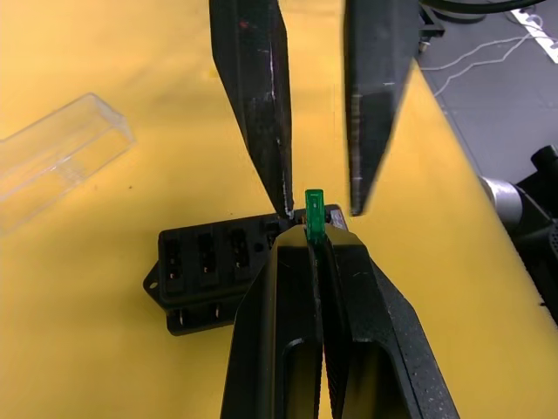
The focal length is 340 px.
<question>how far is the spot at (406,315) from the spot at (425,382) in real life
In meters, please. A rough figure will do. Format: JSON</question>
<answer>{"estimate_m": 0.01}</answer>
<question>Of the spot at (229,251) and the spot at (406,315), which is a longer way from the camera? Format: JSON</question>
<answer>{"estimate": "spot at (229,251)"}</answer>
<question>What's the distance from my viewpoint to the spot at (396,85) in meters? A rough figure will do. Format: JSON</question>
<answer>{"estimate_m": 0.07}</answer>
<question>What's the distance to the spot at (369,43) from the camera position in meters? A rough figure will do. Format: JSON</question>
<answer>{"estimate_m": 0.07}</answer>
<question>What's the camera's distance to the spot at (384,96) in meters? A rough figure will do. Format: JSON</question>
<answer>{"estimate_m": 0.07}</answer>
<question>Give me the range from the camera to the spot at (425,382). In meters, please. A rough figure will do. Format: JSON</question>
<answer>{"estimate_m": 0.05}</answer>
